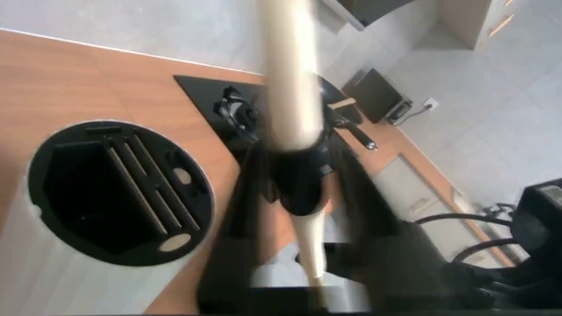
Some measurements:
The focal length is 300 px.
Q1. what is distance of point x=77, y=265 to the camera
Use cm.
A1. That's 16.2 cm.

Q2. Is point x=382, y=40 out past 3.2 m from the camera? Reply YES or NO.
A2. NO

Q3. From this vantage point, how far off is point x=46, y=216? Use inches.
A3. Around 6.3 in.

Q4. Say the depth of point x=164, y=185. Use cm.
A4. Point x=164, y=185 sits about 24.0 cm away.

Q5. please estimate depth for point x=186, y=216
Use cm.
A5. 23.5 cm, roughly.

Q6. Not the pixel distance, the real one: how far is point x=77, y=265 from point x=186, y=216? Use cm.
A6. That's roughly 8.5 cm.

